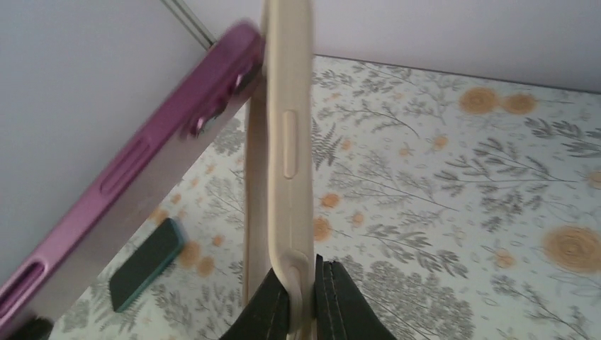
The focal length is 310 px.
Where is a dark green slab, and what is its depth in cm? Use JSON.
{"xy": [145, 263], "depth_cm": 46.6}
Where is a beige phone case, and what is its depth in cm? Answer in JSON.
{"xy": [287, 142], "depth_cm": 7.7}
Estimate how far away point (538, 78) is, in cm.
33.1
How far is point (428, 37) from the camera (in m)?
0.37
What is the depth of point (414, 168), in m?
0.35
